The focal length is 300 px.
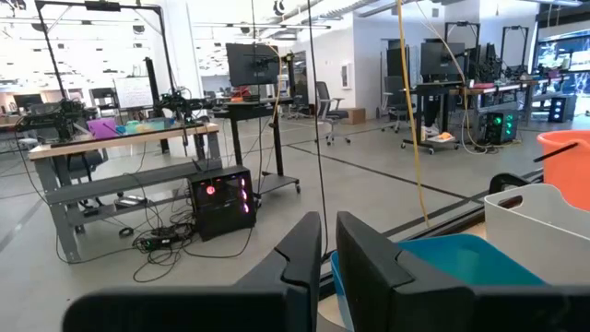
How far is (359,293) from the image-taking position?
79 mm

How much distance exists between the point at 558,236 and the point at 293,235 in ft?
1.28

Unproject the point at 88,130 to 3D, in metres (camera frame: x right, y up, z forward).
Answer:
(-1.510, 0.279, 2.135)

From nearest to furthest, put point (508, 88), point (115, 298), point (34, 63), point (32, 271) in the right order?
1. point (115, 298)
2. point (32, 271)
3. point (34, 63)
4. point (508, 88)

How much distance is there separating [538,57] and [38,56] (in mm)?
7072

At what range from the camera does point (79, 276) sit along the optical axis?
6.252ft

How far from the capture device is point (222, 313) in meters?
0.04

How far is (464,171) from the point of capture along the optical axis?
321.1cm

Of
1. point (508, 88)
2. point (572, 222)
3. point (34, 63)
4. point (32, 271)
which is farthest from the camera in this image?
point (508, 88)

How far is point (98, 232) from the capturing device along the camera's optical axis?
2.47m

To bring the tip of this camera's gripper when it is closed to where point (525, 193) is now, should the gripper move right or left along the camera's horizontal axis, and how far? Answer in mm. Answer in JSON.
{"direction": "right", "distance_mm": 342}

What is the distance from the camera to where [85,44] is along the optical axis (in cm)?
388.8

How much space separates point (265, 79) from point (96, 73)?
2870 millimetres

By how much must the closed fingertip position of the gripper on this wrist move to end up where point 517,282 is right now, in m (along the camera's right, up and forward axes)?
(0.212, -0.095, 0.188)

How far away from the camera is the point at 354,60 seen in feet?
18.87

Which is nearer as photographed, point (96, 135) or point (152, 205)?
point (96, 135)

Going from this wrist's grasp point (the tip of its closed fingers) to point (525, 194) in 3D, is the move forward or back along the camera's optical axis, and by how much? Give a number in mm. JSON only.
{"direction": "forward", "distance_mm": 348}

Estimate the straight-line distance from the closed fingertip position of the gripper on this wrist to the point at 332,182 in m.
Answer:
3.14

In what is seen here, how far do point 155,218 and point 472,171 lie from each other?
3.21 metres

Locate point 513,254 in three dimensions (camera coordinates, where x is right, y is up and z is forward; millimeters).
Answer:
(286, -113, 392)

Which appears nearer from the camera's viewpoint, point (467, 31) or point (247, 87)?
point (247, 87)

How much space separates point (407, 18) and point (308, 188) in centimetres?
390.9

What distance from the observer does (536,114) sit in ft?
15.90

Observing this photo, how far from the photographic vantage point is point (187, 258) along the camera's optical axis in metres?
2.02

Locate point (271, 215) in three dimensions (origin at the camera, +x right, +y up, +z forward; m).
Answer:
(-0.220, -0.394, 2.553)

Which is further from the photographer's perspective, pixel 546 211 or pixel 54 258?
pixel 54 258

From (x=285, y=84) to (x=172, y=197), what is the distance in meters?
1.43
